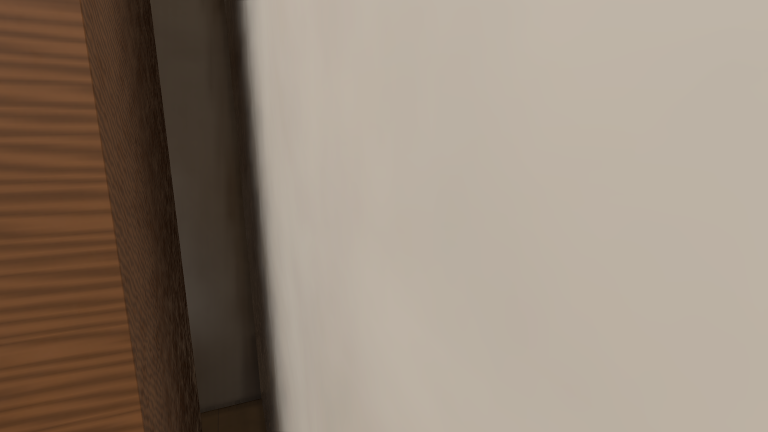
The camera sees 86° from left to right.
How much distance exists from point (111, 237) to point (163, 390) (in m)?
0.47

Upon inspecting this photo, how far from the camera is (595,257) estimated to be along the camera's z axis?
0.271ft

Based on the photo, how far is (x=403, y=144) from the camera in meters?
0.16

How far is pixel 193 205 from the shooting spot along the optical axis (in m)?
1.82

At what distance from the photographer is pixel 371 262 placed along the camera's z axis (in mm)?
217

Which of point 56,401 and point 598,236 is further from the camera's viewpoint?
point 56,401

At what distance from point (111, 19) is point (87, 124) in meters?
0.30

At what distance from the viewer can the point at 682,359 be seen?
6.8 cm

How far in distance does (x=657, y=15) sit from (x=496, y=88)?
0.140 ft

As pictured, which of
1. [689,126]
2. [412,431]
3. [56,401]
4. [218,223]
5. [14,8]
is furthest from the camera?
[218,223]

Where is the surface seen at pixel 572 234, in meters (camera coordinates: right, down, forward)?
(0.040, 0.004, 0.088)

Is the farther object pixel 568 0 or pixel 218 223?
pixel 218 223

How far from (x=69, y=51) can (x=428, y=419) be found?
773 millimetres

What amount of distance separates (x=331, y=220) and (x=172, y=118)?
1.73 meters

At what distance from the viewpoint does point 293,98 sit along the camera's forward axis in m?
0.39

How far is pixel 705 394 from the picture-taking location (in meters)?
0.07

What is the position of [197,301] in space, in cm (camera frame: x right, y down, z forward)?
(-85.3, 39.1, 188.4)

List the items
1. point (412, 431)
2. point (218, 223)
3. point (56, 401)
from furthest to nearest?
point (218, 223) → point (56, 401) → point (412, 431)

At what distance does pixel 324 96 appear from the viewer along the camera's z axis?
278mm

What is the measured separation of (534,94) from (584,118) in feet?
0.05

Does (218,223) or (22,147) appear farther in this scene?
(218,223)

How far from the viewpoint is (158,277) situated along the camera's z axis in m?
1.06

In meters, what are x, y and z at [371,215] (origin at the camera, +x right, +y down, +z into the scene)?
(-0.006, 0.000, 0.209)
